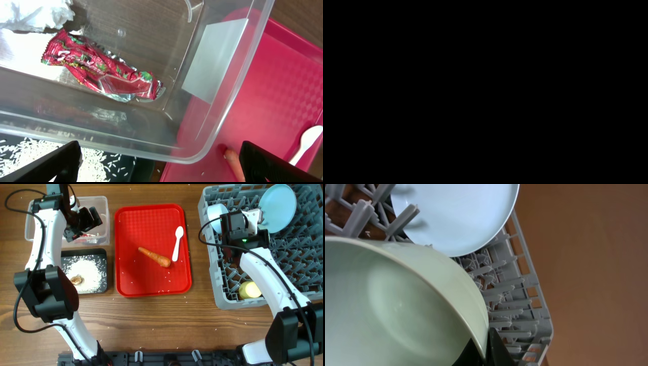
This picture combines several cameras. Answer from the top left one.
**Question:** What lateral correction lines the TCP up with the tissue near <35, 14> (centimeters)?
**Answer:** I'd say 11.2 centimeters left.

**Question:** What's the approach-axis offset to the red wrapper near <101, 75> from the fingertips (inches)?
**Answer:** Close to 4.0 inches.

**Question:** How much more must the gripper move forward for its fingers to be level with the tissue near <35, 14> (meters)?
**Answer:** 0.088 meters along the approach axis.

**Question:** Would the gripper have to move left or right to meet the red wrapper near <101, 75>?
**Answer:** Looks like left.

